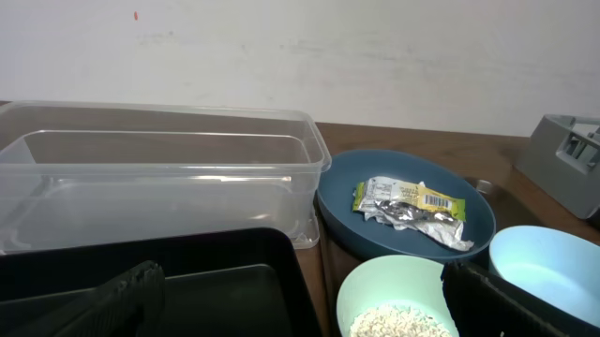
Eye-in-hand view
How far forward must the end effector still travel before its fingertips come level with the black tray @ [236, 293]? 12.2 centimetres
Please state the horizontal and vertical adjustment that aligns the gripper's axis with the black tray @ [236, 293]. left 5.7 centimetres, then down 14.5 centimetres
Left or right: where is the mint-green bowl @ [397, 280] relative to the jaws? right
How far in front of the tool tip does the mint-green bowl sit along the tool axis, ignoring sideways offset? 12.4 centimetres
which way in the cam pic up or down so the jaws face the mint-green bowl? down
